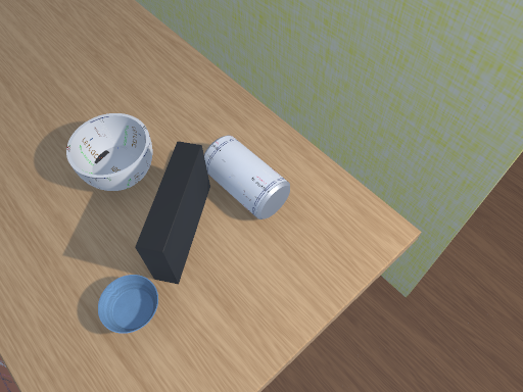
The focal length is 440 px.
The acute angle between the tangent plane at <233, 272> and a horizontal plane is 0 deg.
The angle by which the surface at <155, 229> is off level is 0 deg.
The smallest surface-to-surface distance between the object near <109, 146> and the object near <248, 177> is 0.077m.
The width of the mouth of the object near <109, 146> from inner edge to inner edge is 0.109m.
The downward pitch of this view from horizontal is 58 deg.
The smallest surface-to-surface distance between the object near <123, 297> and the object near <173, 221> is 0.009m.
